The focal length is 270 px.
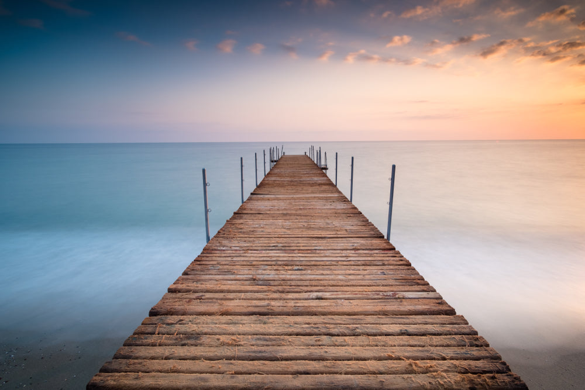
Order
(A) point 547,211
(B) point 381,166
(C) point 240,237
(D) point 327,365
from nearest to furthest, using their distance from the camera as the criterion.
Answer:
1. (D) point 327,365
2. (C) point 240,237
3. (A) point 547,211
4. (B) point 381,166

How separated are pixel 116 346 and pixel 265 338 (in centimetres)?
444

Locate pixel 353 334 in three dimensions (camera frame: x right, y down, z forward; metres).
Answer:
(0.47, 1.09, 2.13)

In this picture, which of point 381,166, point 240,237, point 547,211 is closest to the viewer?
point 240,237

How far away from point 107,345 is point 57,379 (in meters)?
0.89

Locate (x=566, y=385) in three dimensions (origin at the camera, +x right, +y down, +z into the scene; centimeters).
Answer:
(399, 276, 397)

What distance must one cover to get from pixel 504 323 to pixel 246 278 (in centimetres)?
578

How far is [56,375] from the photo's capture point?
408cm

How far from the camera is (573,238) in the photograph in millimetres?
10375

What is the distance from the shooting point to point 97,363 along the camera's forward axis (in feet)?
14.4

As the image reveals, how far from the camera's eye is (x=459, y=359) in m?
1.89

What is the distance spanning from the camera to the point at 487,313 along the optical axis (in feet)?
19.7

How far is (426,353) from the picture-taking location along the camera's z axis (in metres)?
1.93

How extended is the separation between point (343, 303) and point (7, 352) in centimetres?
582

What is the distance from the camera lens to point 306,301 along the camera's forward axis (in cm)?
258

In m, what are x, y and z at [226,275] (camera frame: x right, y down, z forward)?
(-0.75, 0.92, 3.10)

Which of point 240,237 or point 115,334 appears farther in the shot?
point 115,334

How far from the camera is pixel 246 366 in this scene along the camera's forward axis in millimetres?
1834

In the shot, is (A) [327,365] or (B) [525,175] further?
(B) [525,175]

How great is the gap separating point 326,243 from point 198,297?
209cm

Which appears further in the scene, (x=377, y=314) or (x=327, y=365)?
(x=377, y=314)

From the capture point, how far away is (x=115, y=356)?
188 cm

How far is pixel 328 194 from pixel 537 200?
16243 millimetres
